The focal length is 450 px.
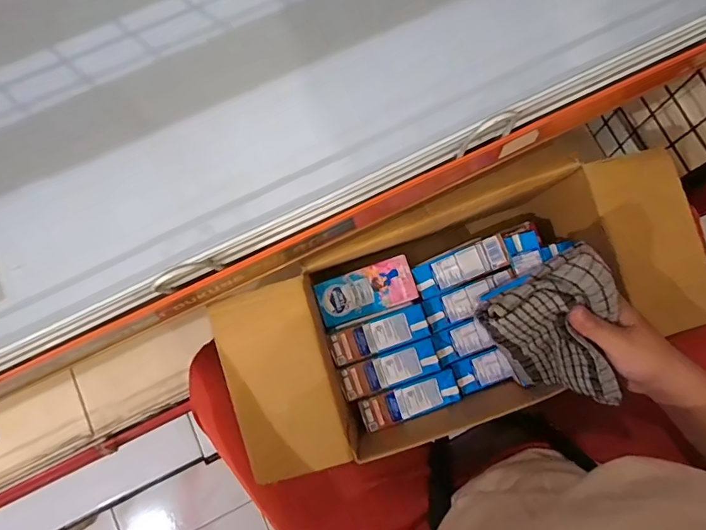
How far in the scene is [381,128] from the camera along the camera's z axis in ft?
1.216

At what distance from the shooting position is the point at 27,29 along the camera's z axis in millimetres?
453

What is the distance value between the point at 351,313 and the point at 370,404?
0.331ft

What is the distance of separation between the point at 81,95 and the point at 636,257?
0.519 metres

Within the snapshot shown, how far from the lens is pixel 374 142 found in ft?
1.219

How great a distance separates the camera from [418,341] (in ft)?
1.641

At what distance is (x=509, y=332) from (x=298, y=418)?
0.224 m

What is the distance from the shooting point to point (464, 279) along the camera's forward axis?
20.02 inches

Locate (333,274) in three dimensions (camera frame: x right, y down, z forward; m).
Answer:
(-0.022, 0.012, 0.538)

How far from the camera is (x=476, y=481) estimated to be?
427mm

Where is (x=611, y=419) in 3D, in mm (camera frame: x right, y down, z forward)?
(276, 165, 466)

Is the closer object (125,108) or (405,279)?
(125,108)

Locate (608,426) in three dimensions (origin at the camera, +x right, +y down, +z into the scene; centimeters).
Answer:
(27.3, 17.2, 46.5)

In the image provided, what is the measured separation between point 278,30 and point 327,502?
1.393 ft

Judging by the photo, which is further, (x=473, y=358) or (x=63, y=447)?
(x=63, y=447)

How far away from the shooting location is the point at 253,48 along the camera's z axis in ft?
1.233

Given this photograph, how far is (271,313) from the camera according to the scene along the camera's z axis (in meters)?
0.444

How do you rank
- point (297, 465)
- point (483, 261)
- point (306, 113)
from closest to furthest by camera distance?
1. point (306, 113)
2. point (297, 465)
3. point (483, 261)

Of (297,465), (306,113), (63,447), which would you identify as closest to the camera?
(306,113)

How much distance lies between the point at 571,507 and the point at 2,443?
0.713 metres

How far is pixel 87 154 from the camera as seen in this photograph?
1.213ft

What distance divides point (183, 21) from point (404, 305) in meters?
0.342

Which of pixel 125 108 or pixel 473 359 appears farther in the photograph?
pixel 473 359
